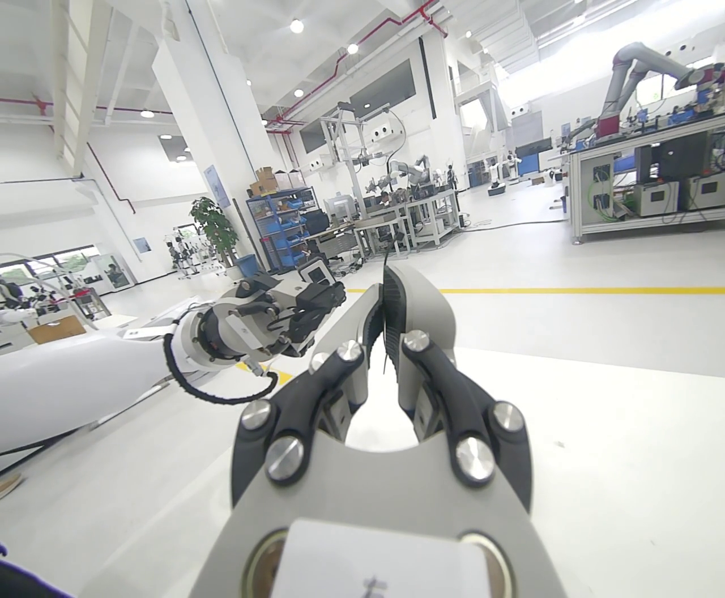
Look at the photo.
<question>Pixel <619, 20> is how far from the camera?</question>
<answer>Roughly 15.1 ft</answer>
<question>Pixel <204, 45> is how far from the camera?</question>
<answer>Roughly 11.6 ft</answer>
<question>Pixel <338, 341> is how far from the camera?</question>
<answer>Roughly 0.3 ft</answer>
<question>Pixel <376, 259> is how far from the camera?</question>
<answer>Roughly 13.6 ft</answer>
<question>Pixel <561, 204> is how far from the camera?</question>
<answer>Roughly 13.1 ft</answer>
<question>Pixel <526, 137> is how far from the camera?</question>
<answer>Roughly 19.1 ft</answer>
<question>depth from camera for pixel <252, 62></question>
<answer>Roughly 15.8 ft</answer>
